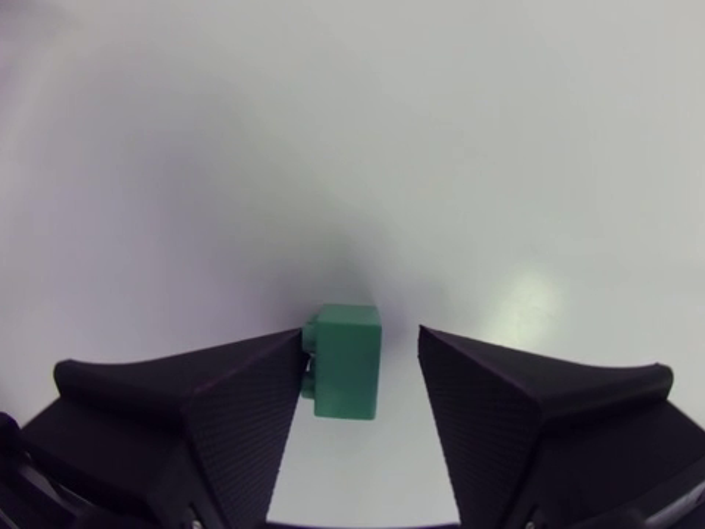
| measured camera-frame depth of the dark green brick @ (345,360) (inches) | 4.4 |
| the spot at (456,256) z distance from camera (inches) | 4.8 |
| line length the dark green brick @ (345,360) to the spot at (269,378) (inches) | 1.3 |
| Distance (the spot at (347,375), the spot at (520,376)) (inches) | 2.6 |
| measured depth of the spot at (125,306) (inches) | 5.0 |
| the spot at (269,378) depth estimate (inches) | 3.4 |
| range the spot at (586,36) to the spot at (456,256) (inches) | 5.9 |
